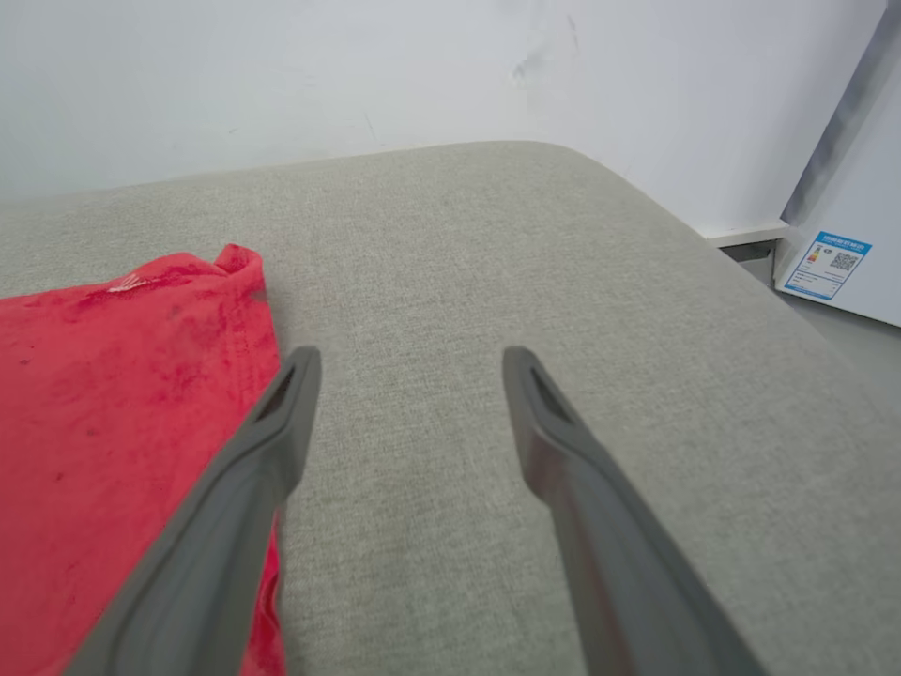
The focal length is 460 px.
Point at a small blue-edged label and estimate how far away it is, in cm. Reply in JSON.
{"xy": [829, 262], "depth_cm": 69.7}
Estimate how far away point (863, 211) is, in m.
0.636
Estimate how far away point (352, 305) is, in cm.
23.4
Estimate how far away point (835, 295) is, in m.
0.717
